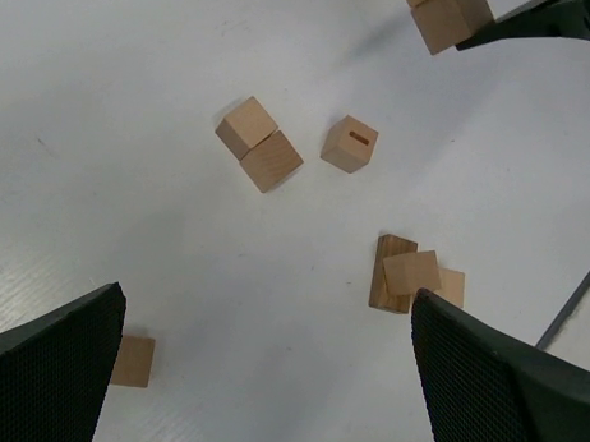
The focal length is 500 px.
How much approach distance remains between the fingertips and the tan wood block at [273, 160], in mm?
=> About 188 mm along the axis.
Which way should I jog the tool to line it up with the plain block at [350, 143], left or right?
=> Right for the plain block at [350, 143].
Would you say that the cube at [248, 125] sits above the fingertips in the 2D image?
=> Yes.
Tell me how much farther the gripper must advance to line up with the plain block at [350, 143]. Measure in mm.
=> 220 mm forward.
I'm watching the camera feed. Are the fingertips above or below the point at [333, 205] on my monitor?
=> The fingertips appear below the point at [333, 205] in the picture.
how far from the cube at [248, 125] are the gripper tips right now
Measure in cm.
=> 22.7 cm in a straight line.
